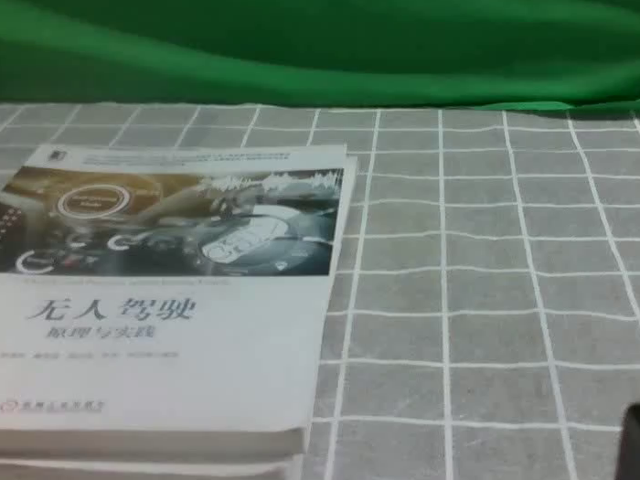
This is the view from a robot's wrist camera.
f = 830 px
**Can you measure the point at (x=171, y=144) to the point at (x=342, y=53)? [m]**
0.149 metres

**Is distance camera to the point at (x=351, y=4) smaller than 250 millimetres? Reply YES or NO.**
NO

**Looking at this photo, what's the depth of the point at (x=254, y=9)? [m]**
0.622 metres

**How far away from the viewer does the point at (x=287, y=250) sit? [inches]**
17.4 inches

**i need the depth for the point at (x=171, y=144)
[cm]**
59.2 centimetres

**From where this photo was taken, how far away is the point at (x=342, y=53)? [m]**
0.634 metres

